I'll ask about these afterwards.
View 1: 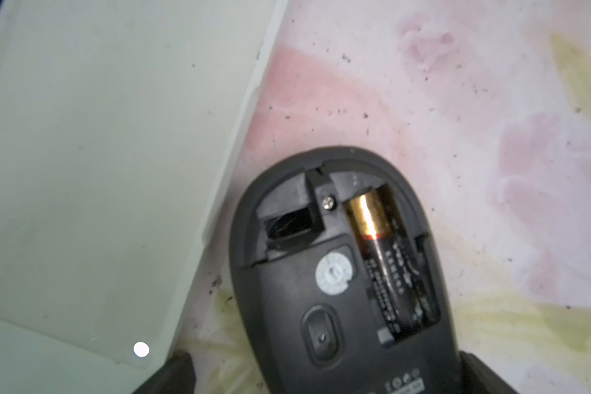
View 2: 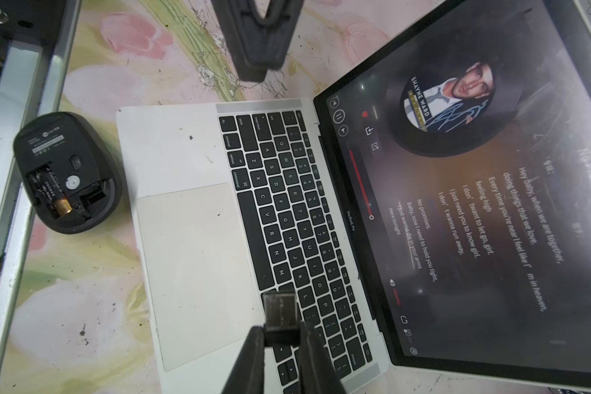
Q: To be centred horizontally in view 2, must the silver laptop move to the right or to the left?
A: left
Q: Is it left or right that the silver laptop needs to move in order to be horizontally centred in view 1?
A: right
